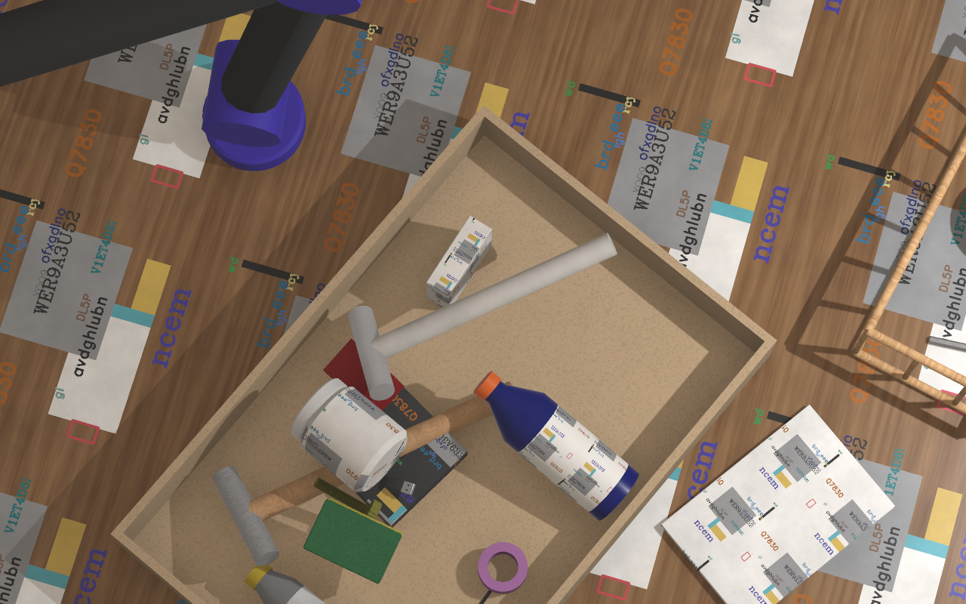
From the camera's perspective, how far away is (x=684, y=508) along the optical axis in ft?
10.534

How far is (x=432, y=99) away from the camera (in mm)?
3321

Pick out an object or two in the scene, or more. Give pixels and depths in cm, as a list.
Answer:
- bottle [558, 446]: 314.9 cm
- hammer [304, 489]: 317.4 cm

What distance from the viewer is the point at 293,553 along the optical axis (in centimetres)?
320.6

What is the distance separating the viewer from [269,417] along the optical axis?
3239 mm

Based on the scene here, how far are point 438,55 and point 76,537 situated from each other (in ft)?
2.143

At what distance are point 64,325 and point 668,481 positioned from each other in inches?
26.24

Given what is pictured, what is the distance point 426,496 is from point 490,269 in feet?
0.842

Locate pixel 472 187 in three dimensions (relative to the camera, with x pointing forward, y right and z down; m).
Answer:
(3.296, -0.012, -0.124)

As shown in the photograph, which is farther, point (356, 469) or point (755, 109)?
point (755, 109)

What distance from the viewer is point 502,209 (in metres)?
3.291

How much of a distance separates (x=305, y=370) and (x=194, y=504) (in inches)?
7.29

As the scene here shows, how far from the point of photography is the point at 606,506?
315.9 cm

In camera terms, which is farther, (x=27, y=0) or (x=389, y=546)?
(x=27, y=0)

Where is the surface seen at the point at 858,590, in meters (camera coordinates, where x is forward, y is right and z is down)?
(3.202, 0.395, 0.304)

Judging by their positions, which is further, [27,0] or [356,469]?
[27,0]

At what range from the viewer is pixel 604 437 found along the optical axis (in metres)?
3.235

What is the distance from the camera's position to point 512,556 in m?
3.194
